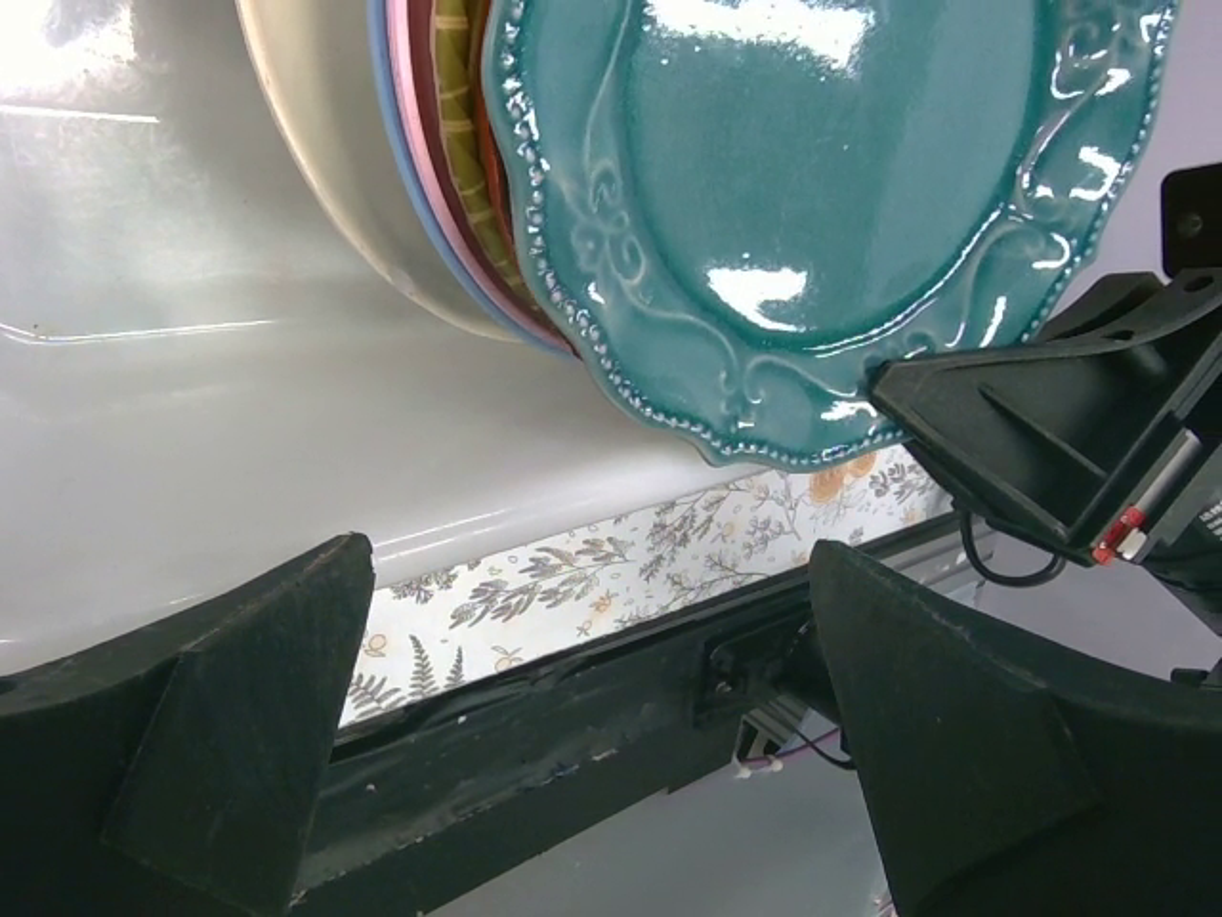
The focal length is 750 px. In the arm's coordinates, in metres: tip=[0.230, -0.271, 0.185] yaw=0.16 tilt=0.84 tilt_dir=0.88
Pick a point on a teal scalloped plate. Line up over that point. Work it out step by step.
Teal scalloped plate: at (778, 195)
Spot straight below the gripper: (471, 488)
Gap right in the picture ~ 0.100 m
Gap up in the picture ~ 0.066 m
Picture right, in the arm's axes = (cos(yaw), sin(yaw)) = (cos(0.16), sin(0.16)) = (0.987, 0.159)
Picture up, in the arm's axes = (-sin(yaw), cos(yaw)) = (-0.159, 0.987)
Move = gap right * picture right + gap up * picture up = 0.100 * (0.987, 0.159) + 0.066 * (-0.159, 0.987) = (0.088, 0.081) m
New position = tip + move = (0.230, -0.271) + (0.088, 0.081) = (0.318, -0.190) m
Length of the move = sqrt(0.088**2 + 0.081**2) = 0.120 m
Lined up before moving (within 0.02 m)? 0.120 >= 0.02, so no
